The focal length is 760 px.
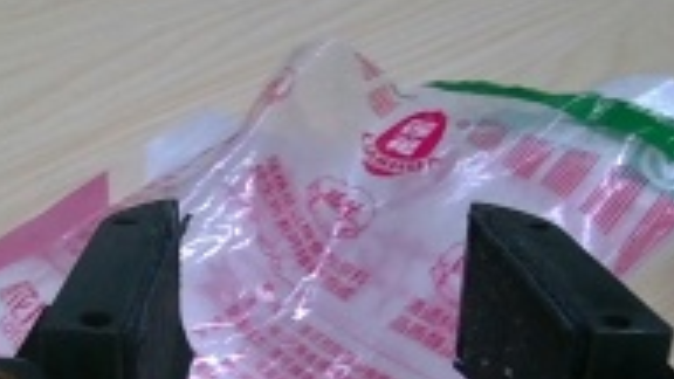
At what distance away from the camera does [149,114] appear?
29.5 centimetres

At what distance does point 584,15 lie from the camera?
0.394 metres

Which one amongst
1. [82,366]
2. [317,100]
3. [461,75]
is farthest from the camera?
[461,75]

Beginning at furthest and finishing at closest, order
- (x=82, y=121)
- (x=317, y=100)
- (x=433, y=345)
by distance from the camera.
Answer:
(x=82, y=121)
(x=317, y=100)
(x=433, y=345)

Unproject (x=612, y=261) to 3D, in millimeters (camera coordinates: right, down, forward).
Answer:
(63, 17, 180)

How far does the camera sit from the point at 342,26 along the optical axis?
359mm

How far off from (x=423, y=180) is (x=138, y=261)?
0.410 ft

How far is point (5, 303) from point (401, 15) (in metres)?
0.253

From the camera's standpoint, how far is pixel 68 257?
18.9 centimetres

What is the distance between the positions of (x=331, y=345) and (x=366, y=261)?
27 mm

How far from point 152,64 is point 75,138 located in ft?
0.184

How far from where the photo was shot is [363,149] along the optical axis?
0.221 metres

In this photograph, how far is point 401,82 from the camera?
33.1cm

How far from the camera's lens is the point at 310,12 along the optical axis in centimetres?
36.6

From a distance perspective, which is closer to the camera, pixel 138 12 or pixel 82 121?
pixel 82 121

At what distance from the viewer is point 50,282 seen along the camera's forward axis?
173 millimetres

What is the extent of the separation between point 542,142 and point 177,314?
0.130 metres

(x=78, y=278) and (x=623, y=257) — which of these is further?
(x=623, y=257)

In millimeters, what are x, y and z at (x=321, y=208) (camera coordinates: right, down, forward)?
(-5, 5, 201)

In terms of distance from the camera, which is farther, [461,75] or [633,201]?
[461,75]

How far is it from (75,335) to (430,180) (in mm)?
142

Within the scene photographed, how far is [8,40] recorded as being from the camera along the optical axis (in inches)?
12.53

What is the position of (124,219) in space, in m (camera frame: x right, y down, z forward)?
(-0.030, 0.004, 0.107)
